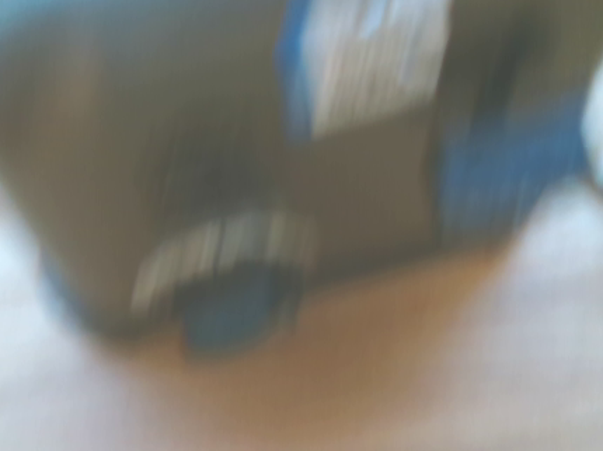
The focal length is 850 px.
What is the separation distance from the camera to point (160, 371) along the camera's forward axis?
25.9cm

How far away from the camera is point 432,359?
267 millimetres

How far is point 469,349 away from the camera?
26.8 cm

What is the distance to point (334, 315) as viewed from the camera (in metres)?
0.269

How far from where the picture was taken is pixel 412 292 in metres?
0.274

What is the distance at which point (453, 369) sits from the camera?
266 mm

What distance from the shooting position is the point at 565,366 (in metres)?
0.268

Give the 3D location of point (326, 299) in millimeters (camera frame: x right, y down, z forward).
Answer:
(8, 24, 271)

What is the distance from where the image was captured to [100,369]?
10.16 inches

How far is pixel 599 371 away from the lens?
0.881 ft
